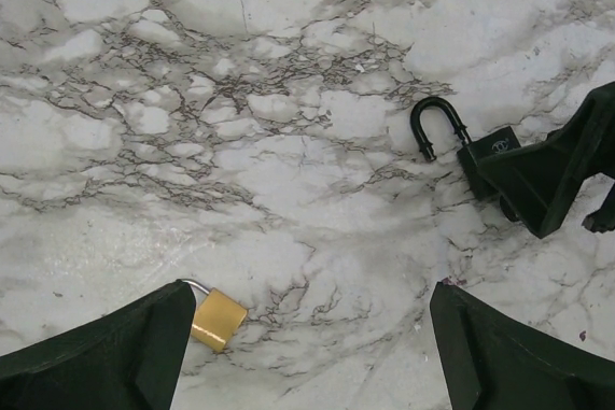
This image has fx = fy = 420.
To be in the horizontal centre of the wrist-camera image, the black fitting at (x=431, y=101) would need to be nudged to the left.
To line the small brass padlock at (x=218, y=316) up with the gripper, the robot's other arm would have to move it in this image to the right.
The black fitting at (x=431, y=101) is the target; the vertical direction the small brass padlock at (x=218, y=316) needs to travel in the image is up.
